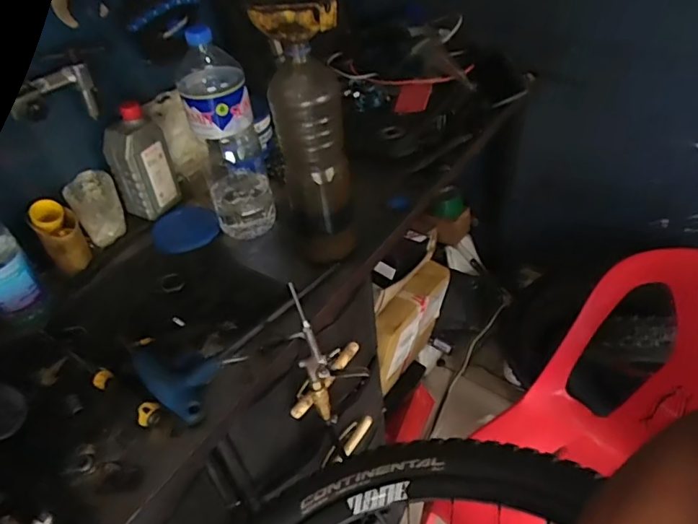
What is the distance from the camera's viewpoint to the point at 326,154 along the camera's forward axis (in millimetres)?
648

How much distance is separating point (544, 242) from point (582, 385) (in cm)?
36.2

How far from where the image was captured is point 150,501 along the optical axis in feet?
1.719

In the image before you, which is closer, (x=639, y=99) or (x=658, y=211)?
(x=639, y=99)

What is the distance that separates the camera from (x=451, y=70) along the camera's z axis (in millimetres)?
942

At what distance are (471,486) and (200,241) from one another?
1.724 feet

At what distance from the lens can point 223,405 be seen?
596 mm

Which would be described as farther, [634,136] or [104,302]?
[634,136]

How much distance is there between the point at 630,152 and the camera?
3.478ft

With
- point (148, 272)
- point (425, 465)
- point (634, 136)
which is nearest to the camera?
point (425, 465)

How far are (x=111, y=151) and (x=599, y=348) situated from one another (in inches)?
39.12

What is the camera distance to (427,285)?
1248 millimetres

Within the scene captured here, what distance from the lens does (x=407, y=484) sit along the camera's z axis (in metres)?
0.679

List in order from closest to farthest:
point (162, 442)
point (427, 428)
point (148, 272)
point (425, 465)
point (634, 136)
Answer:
point (162, 442) < point (425, 465) < point (148, 272) < point (634, 136) < point (427, 428)

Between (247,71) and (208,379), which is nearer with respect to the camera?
(208,379)

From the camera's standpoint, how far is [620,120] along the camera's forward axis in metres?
1.011

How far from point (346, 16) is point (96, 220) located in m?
0.656

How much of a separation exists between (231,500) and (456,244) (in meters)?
0.928

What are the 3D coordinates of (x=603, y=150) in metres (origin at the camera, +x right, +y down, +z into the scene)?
(0.524, -0.229, 1.077)

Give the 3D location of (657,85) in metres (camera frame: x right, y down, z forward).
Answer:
(0.546, -0.311, 0.925)

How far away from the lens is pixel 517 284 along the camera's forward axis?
1463 millimetres

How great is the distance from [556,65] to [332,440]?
845 mm

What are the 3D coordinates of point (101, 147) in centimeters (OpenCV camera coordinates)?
(-37.1, -17.1, 78.4)
